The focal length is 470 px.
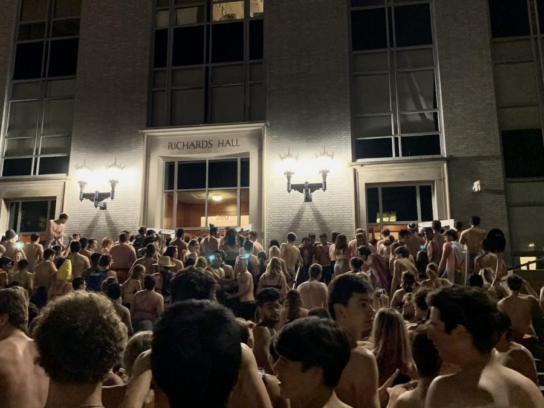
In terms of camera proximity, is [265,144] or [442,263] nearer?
[442,263]

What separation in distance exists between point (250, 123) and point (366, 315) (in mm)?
12848

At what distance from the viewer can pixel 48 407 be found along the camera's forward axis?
1.98 metres

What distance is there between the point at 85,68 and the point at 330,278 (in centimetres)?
1218

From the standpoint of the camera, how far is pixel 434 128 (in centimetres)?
1521

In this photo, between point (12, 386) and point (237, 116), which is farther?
point (237, 116)

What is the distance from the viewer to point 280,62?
1600cm

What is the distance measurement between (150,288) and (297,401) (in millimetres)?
5348

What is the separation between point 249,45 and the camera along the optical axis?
16719mm

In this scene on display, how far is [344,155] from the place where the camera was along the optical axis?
15.0 m

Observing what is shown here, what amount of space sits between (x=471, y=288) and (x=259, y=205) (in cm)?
1286

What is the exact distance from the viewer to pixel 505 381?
2.20m

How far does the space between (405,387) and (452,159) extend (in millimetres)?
12457

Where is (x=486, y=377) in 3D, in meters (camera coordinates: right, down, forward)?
(1.00, 0.81, 2.21)

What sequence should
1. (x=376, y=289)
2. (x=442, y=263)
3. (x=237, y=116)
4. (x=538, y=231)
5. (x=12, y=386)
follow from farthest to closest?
(x=237, y=116), (x=538, y=231), (x=442, y=263), (x=376, y=289), (x=12, y=386)

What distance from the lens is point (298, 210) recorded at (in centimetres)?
1472

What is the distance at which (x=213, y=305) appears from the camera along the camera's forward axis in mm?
1649

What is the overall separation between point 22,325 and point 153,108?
14.4 metres

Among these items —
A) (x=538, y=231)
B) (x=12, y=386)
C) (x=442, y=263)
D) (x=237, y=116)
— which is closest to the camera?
(x=12, y=386)

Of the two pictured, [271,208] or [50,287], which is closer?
[50,287]

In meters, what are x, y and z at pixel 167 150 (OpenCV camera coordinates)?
(-3.54, -1.81, 16.09)

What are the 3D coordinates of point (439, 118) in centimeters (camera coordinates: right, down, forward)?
(534, -274, 1514)

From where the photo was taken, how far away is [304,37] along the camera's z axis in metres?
16.0
